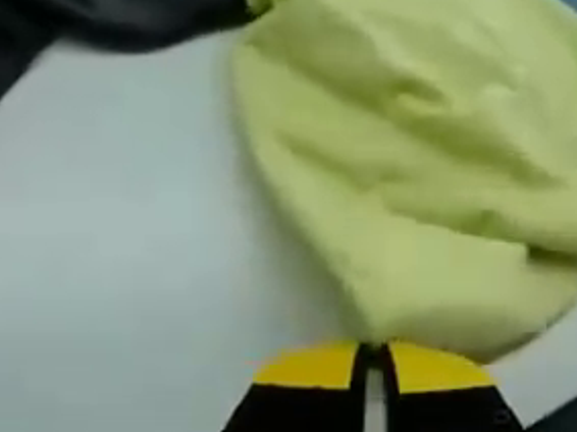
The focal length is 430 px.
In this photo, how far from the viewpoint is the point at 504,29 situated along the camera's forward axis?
10.55 inches

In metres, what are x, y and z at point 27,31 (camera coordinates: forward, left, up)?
(0.193, 0.151, 0.093)

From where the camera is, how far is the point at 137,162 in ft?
0.59

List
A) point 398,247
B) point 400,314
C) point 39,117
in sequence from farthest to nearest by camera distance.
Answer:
point 39,117 → point 398,247 → point 400,314

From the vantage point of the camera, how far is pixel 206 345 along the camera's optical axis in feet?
0.51

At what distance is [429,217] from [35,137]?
181 mm

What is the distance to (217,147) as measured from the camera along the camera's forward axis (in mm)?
190

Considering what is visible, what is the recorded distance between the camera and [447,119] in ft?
0.61

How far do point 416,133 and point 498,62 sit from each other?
0.10 m

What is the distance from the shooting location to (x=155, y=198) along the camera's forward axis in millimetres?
175

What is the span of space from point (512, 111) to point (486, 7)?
0.12 meters

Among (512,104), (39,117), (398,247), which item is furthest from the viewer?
(512,104)

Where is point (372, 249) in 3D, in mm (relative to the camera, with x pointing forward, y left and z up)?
(155, -30, -12)

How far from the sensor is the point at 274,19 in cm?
21.2

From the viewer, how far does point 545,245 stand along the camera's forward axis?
17.6cm

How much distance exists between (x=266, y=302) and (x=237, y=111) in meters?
0.09

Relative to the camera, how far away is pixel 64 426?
0.13 meters

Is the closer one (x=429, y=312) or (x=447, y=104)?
(x=429, y=312)

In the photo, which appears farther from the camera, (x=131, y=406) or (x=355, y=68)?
(x=355, y=68)

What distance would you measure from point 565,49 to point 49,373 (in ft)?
1.28

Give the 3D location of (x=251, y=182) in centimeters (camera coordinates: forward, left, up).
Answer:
(18.5, 1.6, 1.4)

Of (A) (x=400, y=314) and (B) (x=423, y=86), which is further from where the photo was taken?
(B) (x=423, y=86)

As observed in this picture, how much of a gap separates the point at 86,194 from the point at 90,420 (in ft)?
0.30
